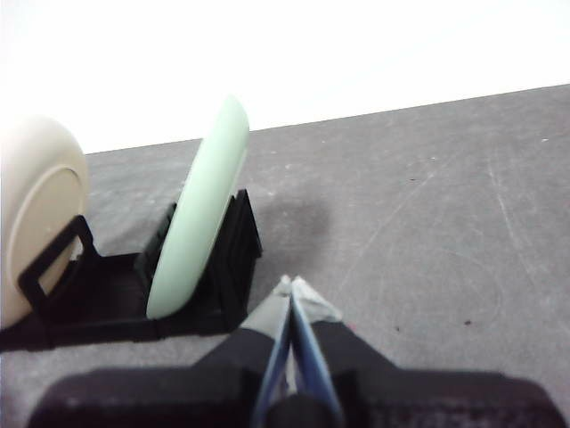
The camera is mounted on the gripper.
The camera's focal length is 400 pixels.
Q: How much farther into the scene does the cream-white plate seen at 36,205 lie than the sage-green plate seen at 201,210?
A: 7.1cm
Q: Please tell me the depth of the spot at 89,375 as seen from the camera.
A: 5.6cm
Q: I'd like to know which is nearer the camera: the spot at 516,53 or the spot at 223,204.
A: the spot at 223,204
Q: Depth of the spot at 513,209 from the viewer?
A: 42.1cm
Q: What distance separates the spot at 66,189 from the camera?
A: 37.7cm
Q: I'd like the distance from the camera to the spot at 176,333.
A: 34.9cm
Q: Give the depth of the spot at 207,231 relative to the camera.
A: 26.6cm
Q: need distance the sage-green plate seen at 201,210 to the cream-white plate seen at 36,205
A: 16.6cm
